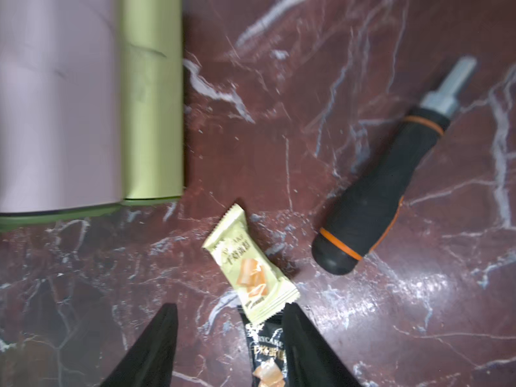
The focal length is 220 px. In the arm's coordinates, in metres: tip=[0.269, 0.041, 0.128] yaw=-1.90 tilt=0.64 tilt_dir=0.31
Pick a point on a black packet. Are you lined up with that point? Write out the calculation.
Black packet: pixel (266, 354)
Spot straight below the gripper: (281, 254)
Offset right in the image ≈ -0.011 m
Offset up in the image ≈ -0.081 m
Image right, in the arm's axes = (cos(yaw), sin(yaw)) = (cos(-1.90), sin(-1.90)) = (-0.323, -0.946)
Image up, in the arm's axes = (-sin(yaw), cos(yaw)) = (0.946, -0.323)
Move = offset right * image right + offset up * image up = -0.011 * (-0.323, -0.946) + (-0.081) * (0.946, -0.323) = (-0.073, 0.037) m
Target = tip + move = (0.269, 0.041) + (-0.073, 0.037) = (0.196, 0.078) m
Distance to move = sqrt((-0.073)^2 + 0.037^2) = 0.082 m
Lined up (within 0.02 m)? 0.082 >= 0.02, so no
